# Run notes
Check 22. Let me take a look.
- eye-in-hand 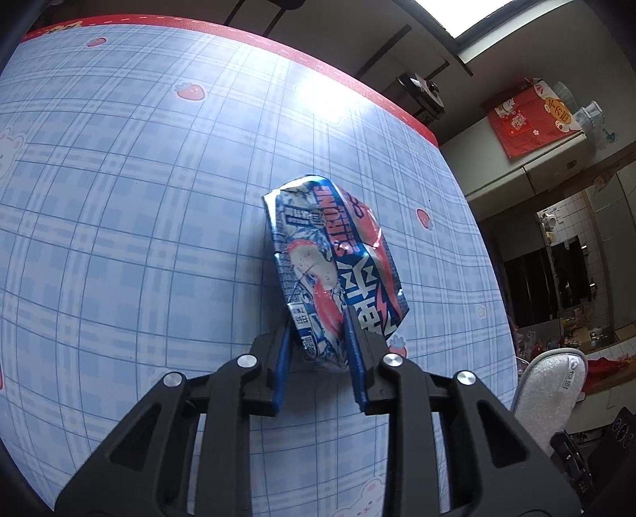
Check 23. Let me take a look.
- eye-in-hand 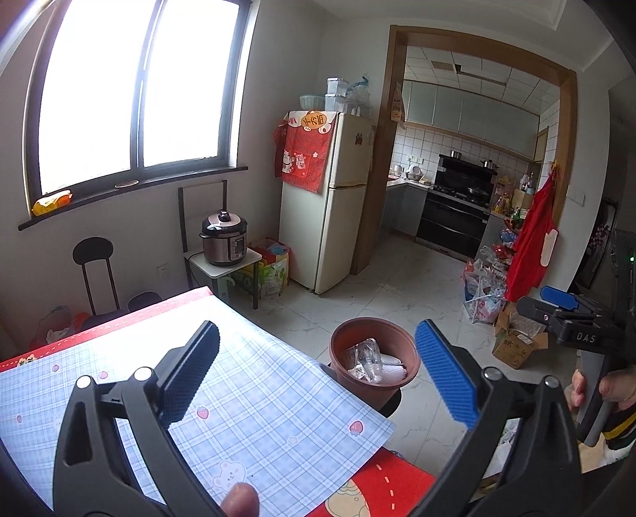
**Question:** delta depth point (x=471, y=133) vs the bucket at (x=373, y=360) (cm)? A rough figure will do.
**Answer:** By about 197 cm.

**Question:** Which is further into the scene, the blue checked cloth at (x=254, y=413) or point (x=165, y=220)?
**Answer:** It would be point (x=165, y=220).

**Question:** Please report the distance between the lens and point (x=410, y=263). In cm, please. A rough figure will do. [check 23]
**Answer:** 270 cm, roughly.

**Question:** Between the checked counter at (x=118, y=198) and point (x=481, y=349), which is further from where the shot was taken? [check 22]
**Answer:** point (x=481, y=349)

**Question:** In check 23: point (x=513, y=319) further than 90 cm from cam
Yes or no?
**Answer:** yes

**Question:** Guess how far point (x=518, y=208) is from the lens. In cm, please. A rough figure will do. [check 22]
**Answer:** Its depth is about 135 cm.

